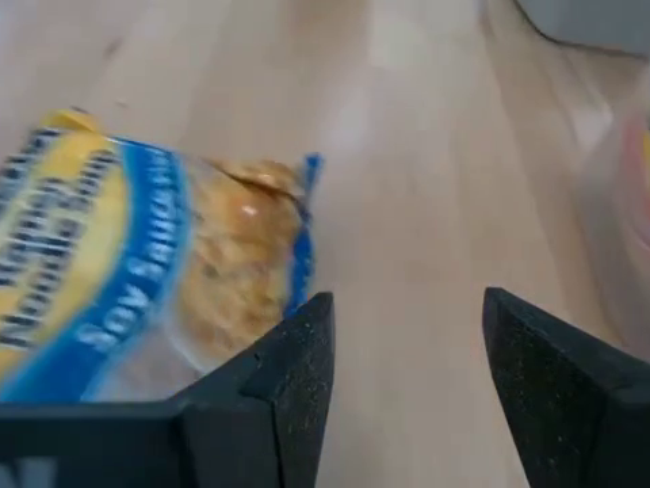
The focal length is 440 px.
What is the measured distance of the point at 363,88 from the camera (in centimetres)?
26.7

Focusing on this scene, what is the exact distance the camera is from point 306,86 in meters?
0.258

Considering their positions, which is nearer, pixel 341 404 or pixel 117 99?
pixel 341 404

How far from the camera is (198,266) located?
14.1 cm

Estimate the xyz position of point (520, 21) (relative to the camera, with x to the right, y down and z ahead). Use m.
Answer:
(0.172, -0.196, 0.372)

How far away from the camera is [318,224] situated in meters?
0.201

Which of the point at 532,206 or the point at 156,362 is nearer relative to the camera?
the point at 156,362

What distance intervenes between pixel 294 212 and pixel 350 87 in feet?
0.424

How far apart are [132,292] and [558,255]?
0.638ft

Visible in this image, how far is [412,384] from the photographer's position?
0.164 meters

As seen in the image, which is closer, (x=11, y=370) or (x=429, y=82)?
(x=11, y=370)

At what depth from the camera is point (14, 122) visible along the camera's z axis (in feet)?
0.667

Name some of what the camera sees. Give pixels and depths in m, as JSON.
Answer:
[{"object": "blue-yellow packet", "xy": [90, 298], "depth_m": 0.128}]

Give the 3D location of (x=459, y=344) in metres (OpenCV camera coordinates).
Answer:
(0.055, 0.041, 0.177)

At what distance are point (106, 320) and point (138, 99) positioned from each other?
0.140 metres

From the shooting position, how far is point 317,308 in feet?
0.313

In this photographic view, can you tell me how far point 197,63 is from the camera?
0.826 feet
